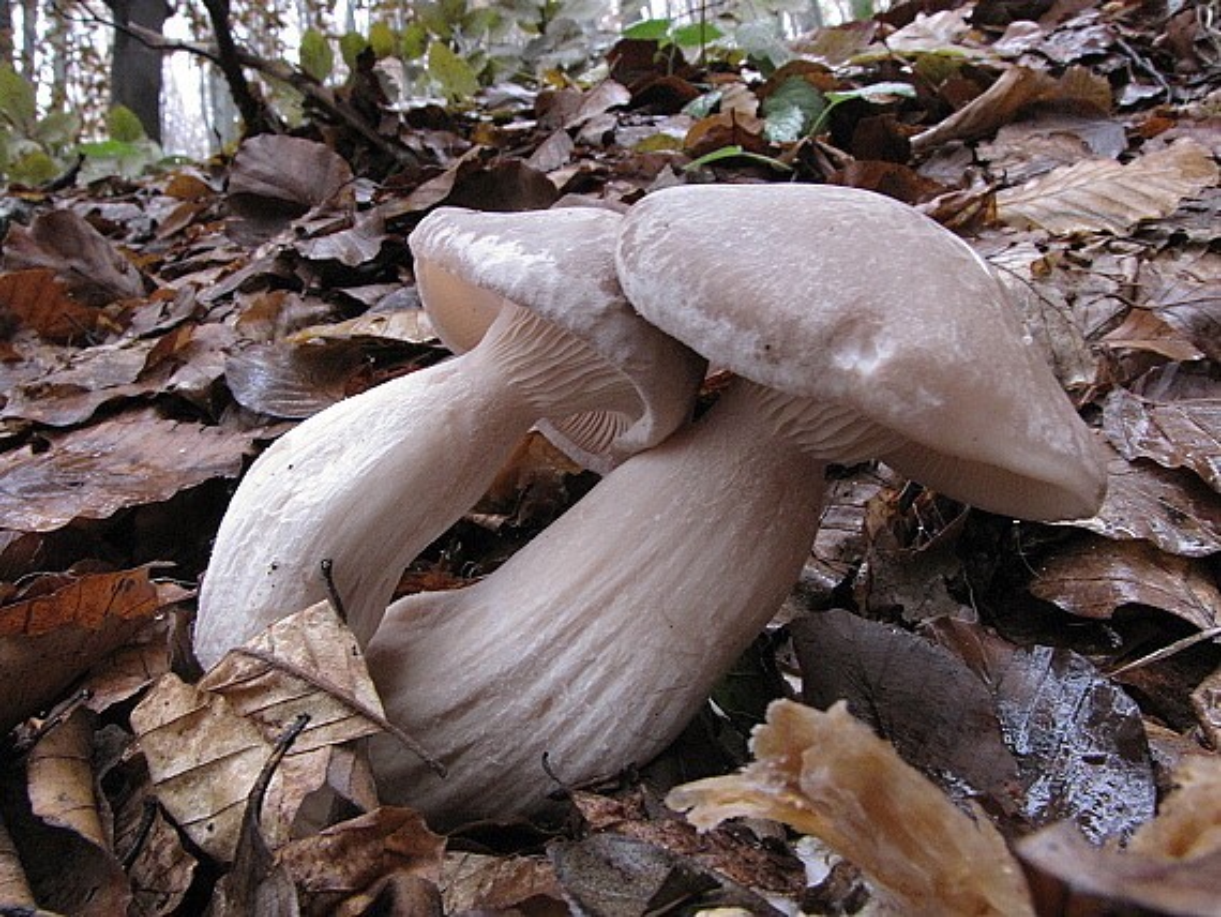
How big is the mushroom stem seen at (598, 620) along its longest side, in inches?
3.7 in.
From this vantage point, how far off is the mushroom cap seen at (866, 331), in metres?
0.217 m.
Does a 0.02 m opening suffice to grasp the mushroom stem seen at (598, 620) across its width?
No.
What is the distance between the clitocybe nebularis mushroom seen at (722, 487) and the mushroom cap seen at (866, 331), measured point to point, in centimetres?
5.6 cm.
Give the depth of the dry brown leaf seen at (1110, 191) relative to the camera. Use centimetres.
43.6 cm.
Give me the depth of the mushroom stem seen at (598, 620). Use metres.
0.261 m.
